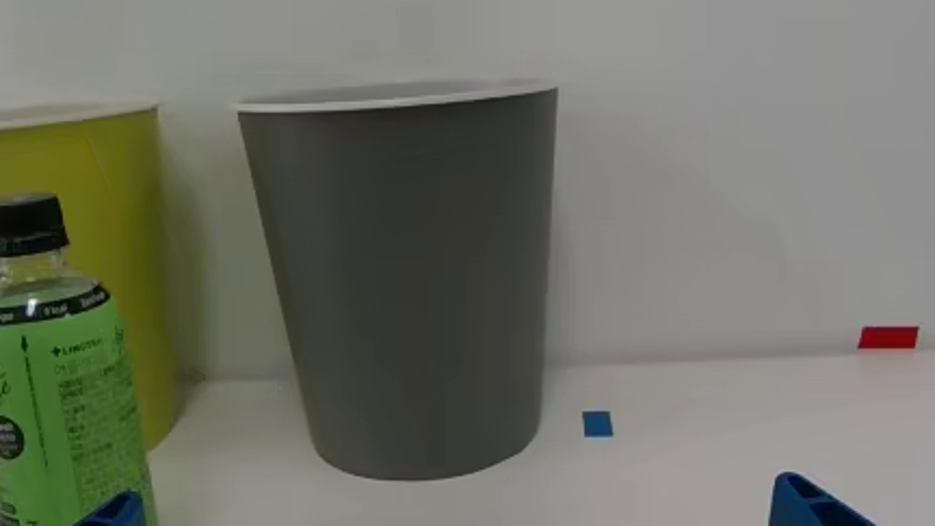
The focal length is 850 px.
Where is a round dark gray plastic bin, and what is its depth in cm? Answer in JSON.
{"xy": [410, 267], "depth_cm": 46.5}
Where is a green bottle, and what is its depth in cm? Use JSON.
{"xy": [46, 369], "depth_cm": 33.3}
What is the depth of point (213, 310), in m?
0.679
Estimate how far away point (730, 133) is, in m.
0.622
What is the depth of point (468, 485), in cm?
50.3
